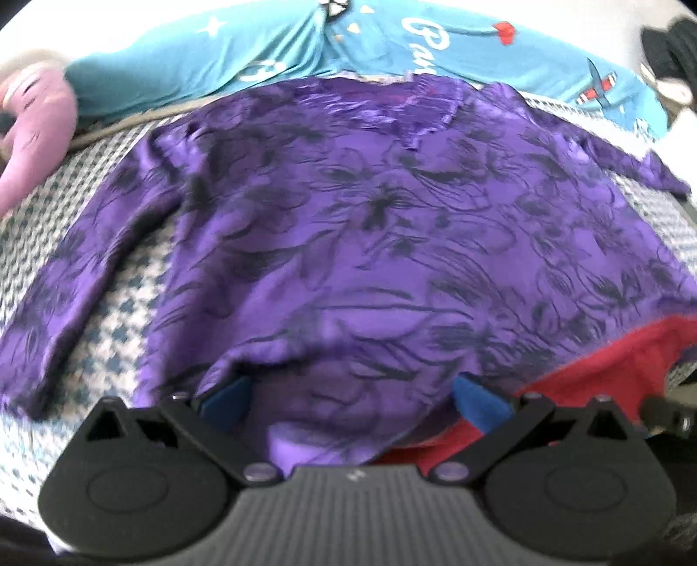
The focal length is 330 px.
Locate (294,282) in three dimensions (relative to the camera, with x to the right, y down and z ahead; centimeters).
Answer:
(-3.5, -0.9, 18.3)

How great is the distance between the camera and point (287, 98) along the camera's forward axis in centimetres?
36.5

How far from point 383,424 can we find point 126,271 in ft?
0.698

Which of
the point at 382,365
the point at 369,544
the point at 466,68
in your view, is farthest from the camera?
the point at 466,68

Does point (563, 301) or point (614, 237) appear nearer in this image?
point (563, 301)

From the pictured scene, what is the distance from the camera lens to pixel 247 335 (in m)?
0.164

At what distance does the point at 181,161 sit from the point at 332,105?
194 mm

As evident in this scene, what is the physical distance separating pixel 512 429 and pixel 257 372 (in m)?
0.113

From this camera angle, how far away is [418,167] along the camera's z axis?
282 millimetres

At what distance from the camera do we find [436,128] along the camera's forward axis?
33.7 cm

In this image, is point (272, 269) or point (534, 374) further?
point (272, 269)

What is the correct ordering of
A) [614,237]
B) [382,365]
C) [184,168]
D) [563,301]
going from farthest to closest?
[184,168] → [614,237] → [563,301] → [382,365]

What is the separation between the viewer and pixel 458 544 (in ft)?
0.132

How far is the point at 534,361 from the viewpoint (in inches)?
6.29

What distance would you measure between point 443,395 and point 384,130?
11.36 inches

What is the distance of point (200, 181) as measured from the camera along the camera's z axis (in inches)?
9.09

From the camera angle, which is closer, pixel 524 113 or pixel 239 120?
pixel 239 120

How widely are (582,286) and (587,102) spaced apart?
67.5cm

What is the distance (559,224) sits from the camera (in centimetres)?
23.8

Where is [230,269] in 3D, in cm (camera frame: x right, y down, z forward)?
(-7.6, -1.8, 18.5)

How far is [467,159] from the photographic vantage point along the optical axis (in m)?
0.301

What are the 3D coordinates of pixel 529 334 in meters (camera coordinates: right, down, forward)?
(0.101, 0.021, 0.170)

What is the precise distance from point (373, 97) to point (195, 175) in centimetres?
27.5
